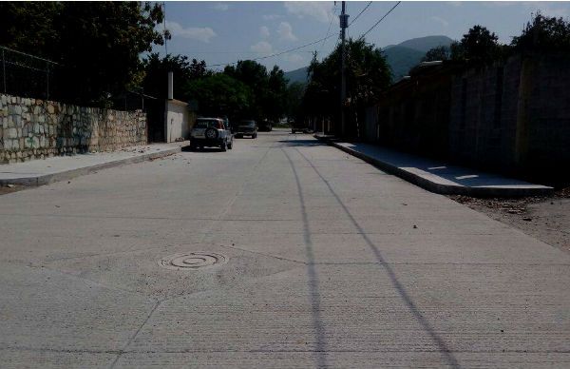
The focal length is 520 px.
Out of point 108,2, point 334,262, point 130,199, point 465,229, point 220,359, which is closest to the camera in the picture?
point 220,359

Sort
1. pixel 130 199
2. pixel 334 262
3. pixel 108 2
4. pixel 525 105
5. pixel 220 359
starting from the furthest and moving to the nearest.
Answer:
pixel 108 2 > pixel 525 105 > pixel 130 199 > pixel 334 262 > pixel 220 359

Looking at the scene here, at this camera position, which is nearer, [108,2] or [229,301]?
[229,301]

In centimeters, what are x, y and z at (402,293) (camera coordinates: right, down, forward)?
(106, 98, 470)

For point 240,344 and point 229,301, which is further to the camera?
point 229,301

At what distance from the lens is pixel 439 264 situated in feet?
18.6

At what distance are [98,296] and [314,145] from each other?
3253 centimetres

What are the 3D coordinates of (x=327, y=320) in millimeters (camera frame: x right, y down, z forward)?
(329, 1053, 4059)

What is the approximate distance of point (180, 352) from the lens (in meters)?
3.50

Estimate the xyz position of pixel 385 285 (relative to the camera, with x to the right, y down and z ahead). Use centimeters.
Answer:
(94, 95, 491)

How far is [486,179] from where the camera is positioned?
12.4 metres

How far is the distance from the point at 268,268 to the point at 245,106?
52917 mm

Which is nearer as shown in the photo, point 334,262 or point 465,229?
point 334,262

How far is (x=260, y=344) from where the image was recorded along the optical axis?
363cm

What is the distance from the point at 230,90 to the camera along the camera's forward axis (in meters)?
53.0

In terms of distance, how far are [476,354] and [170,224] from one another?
5202 millimetres

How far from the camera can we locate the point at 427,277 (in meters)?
5.20

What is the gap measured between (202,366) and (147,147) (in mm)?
25192

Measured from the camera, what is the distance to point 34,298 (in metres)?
4.47

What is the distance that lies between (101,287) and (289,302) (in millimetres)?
1753

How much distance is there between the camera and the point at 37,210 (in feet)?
29.0

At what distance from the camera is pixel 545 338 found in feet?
12.3

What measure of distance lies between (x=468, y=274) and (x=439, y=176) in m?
8.41
